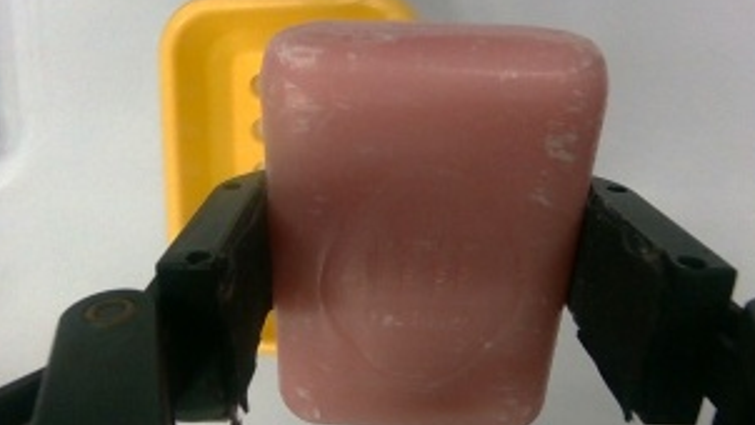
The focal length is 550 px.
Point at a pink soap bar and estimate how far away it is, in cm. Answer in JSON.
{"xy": [433, 121], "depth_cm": 7.3}
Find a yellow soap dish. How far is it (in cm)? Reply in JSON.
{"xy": [221, 31], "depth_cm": 19.7}
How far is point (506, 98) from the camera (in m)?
0.072
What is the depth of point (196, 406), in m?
0.070
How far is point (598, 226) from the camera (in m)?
0.078
